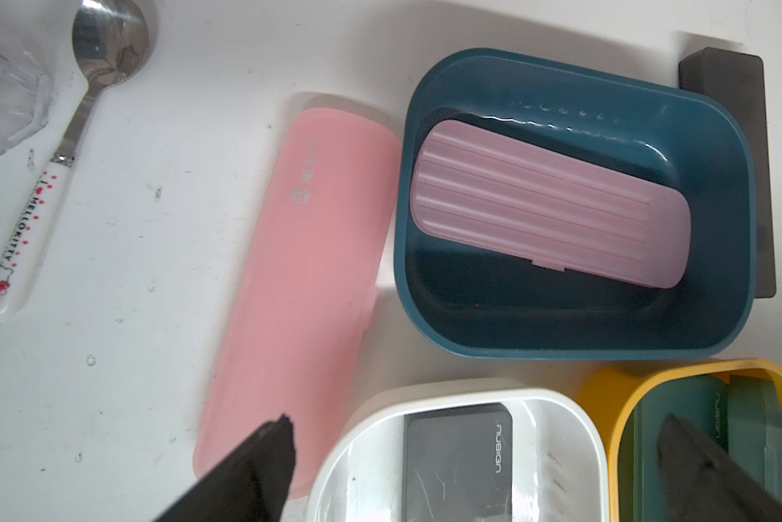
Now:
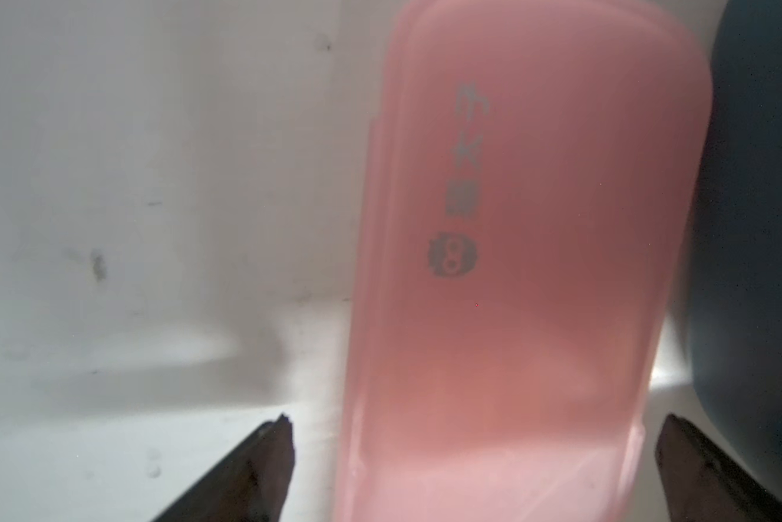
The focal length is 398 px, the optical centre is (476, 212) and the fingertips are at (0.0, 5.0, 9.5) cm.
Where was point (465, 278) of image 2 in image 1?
[303, 206]
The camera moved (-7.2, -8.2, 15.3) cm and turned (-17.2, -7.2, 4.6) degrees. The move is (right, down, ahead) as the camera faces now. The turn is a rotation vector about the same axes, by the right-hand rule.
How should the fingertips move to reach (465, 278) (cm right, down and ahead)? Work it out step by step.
Same point in image 1: (303, 206)
Lens distortion: small
Corrected for the turn = (303, 206) rotated by (17.2, 7.2, -4.6) degrees = (349, 98)
Shift in y = 98 - 278 = -180 px
Pixels from centre = 98 - 212 = -114 px
Depth = (focal length * move down - pixels from centre * move ahead) / shift = (398 * (-8.2) - (-114) * 15.3) / (-180) = (-3263.6 - (-1744.2)) / (-180) = -1519.4 / (-180) = 8.4 cm
Right of the camera = (x - centre x) * depth / focal length = (465 - 476) * 8.4 / 398 = -0.2 cm
Down from the camera = (y - centre y) * depth / focal length = (278 - 212) * 8.4 / 398 = 1.4 cm
From the fingertips = (right, down, depth) - fingertips = (-0.2, 1.4, 8.4) - (0.0, 5.0, 9.5) = (-0.2, -3.6, -1.1) cm
Would the fingertips close on that exact spot? no
